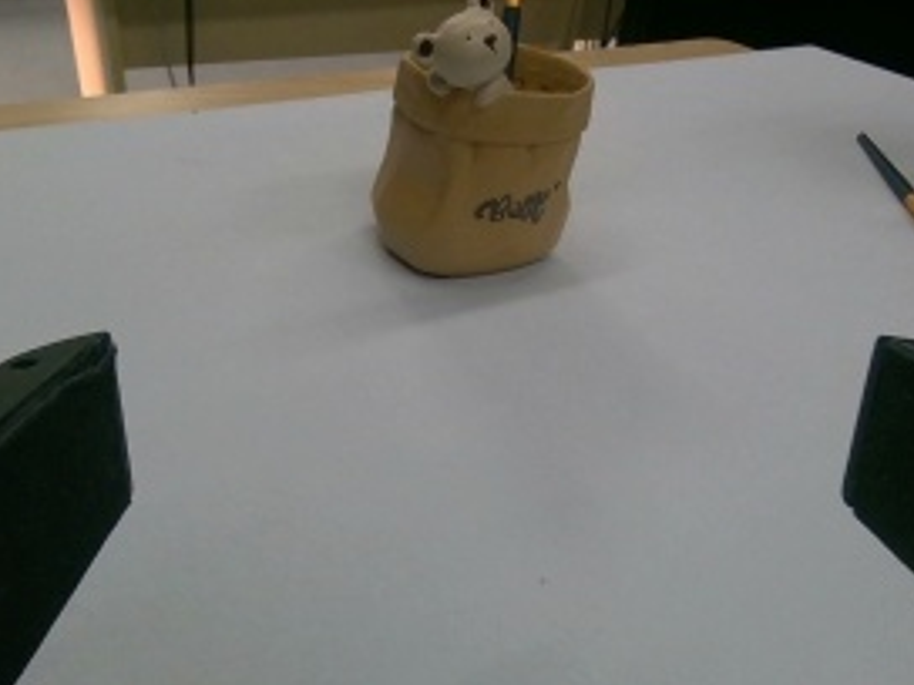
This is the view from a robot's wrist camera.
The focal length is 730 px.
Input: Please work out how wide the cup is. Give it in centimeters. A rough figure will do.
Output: approximately 7 centimeters
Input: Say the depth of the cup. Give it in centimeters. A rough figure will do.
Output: approximately 27 centimeters
